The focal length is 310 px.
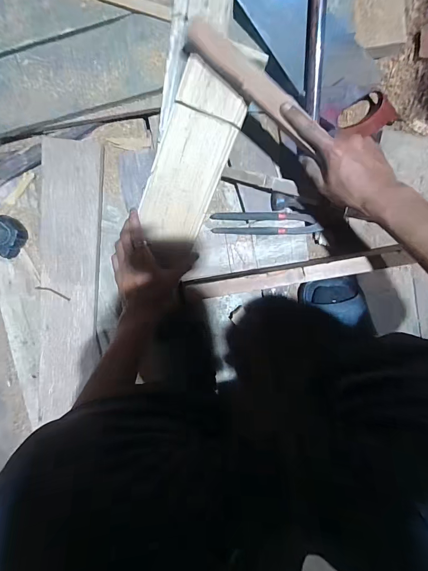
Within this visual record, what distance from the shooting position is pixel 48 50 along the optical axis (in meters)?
0.515

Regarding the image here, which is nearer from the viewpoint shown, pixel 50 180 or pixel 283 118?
pixel 283 118

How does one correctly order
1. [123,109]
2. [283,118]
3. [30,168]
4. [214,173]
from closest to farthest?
[283,118] → [214,173] → [123,109] → [30,168]

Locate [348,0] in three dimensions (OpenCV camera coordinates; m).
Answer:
(0.203, -0.431, 0.476)

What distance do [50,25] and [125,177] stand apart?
0.250m

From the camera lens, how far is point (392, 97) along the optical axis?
1.802ft

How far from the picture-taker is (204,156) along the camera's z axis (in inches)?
18.93

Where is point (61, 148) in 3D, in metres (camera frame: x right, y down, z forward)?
(-0.275, -0.246, 0.566)

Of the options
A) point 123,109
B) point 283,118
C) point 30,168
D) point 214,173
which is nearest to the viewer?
point 283,118

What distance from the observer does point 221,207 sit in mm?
596

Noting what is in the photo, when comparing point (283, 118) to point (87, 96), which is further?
point (87, 96)

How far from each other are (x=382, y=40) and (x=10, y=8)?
0.595 m

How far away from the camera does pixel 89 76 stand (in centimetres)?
52.0

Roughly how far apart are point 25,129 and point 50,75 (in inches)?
3.89

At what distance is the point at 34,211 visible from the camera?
62.1 centimetres

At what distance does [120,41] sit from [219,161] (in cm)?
26.0

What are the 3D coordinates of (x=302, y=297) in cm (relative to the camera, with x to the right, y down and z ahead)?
(16.8, 2.3, 59.5)

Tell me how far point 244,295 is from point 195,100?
338 millimetres

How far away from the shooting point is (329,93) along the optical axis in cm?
49.8

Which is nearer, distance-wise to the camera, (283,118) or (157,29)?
(283,118)

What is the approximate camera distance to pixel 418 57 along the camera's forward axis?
1.670 ft

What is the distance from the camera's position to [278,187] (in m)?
0.532

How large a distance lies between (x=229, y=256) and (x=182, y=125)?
0.756ft
